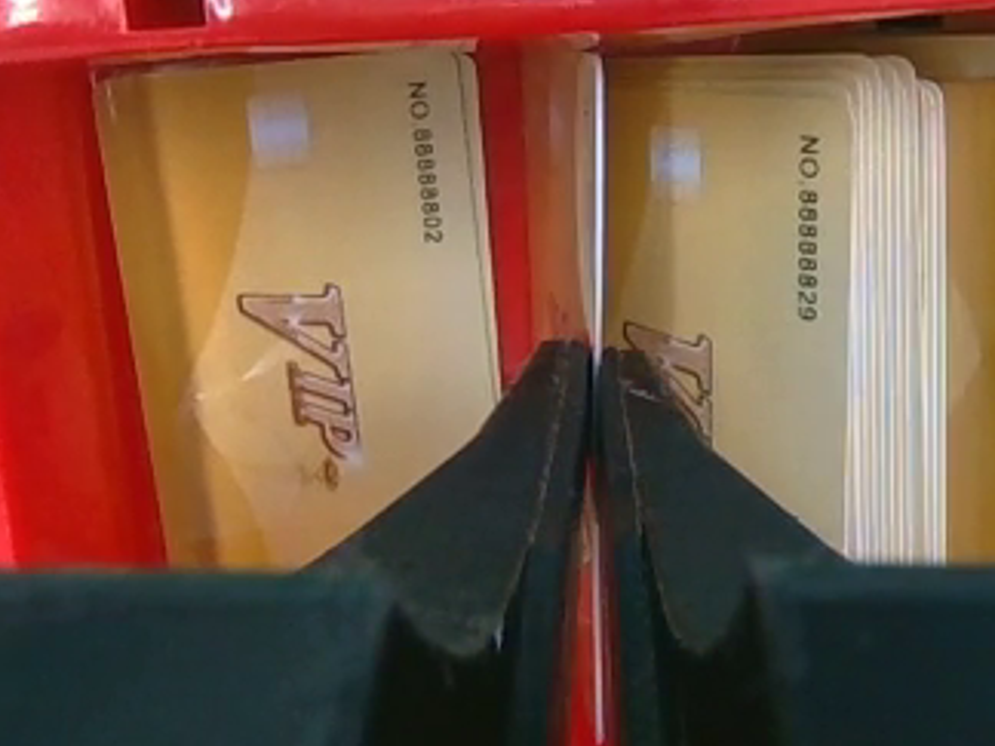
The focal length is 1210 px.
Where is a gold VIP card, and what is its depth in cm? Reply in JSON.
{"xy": [296, 201], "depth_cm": 18.3}
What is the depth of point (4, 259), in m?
0.148
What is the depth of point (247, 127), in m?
0.180
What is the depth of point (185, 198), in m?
0.181
